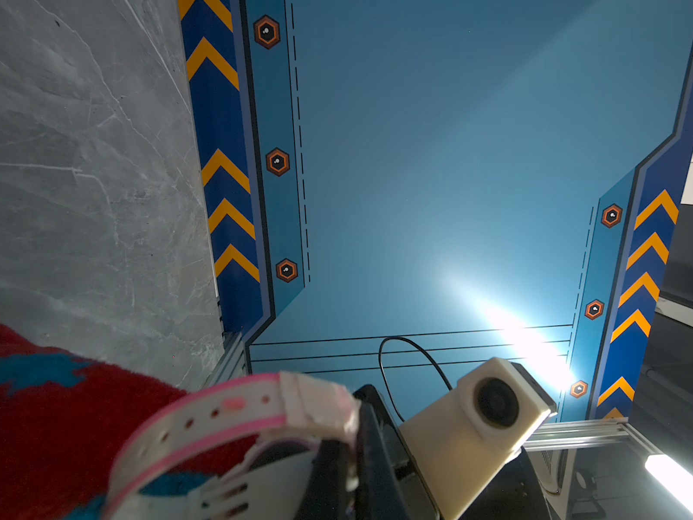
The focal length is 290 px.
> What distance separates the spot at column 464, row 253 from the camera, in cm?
59.7 centimeters
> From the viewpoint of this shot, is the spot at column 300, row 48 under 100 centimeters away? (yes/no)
yes
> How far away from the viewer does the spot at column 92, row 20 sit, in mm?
258 millimeters
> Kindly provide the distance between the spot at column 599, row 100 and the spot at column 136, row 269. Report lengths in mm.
780 millimeters
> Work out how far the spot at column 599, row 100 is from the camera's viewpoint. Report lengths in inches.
20.8 inches
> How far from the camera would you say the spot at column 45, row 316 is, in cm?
21.2 centimeters
